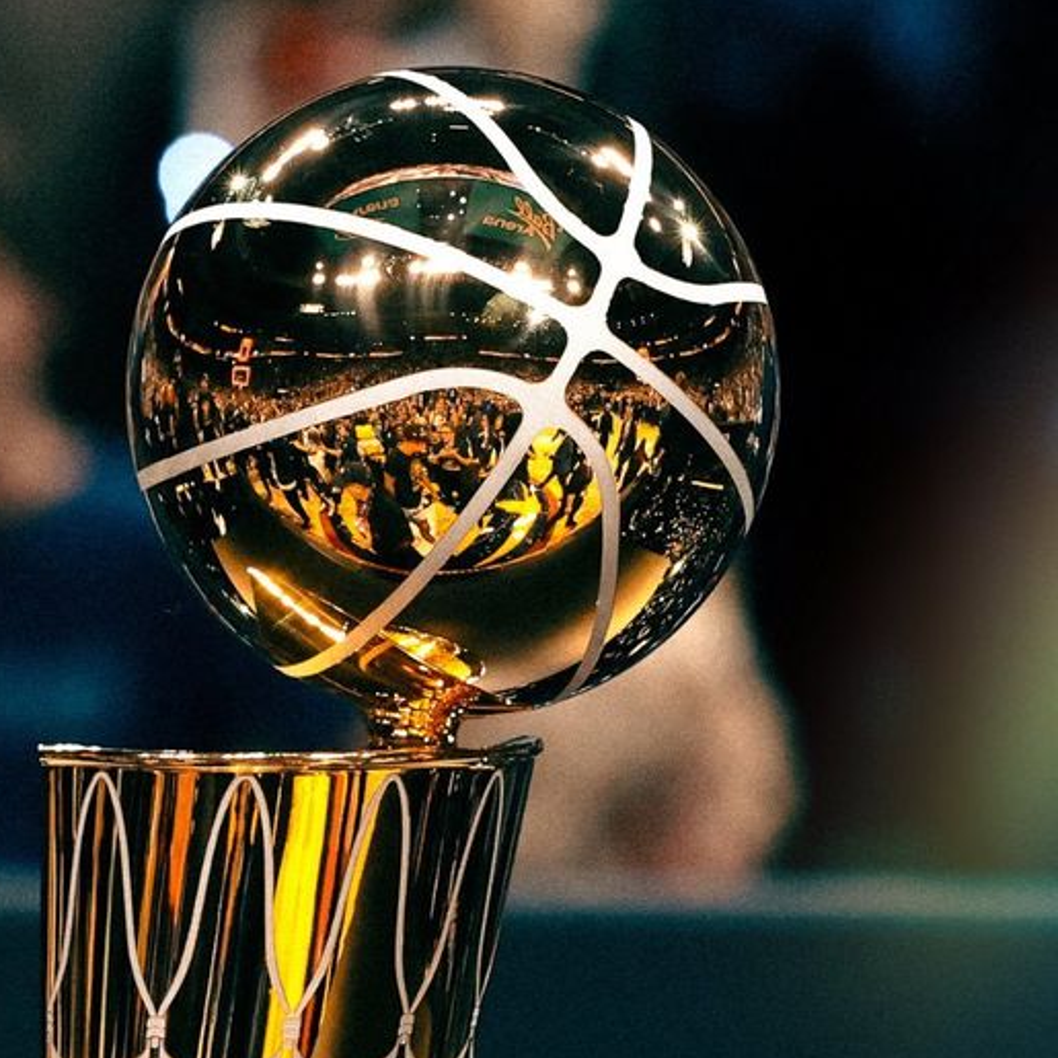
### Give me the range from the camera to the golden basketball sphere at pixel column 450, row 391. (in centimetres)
Looks like 165.0cm.

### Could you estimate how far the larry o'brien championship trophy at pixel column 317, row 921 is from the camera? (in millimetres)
Maybe 1715mm.

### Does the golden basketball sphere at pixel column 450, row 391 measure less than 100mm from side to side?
no

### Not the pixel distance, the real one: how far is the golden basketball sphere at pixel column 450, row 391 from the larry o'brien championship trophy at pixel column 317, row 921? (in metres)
~0.204m

